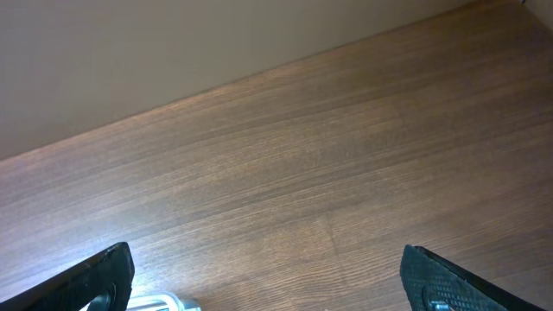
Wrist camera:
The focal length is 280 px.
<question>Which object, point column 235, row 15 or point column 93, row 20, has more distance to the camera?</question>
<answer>point column 235, row 15</answer>
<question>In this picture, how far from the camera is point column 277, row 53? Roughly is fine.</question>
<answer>roughly 49 cm</answer>
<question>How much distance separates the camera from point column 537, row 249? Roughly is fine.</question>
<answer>roughly 35 cm</answer>
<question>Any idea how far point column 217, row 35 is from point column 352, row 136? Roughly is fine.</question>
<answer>roughly 26 cm</answer>
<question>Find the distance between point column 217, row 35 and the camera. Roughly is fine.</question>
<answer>roughly 42 cm</answer>
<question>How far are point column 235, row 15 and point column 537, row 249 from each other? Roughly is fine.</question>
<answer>roughly 50 cm</answer>
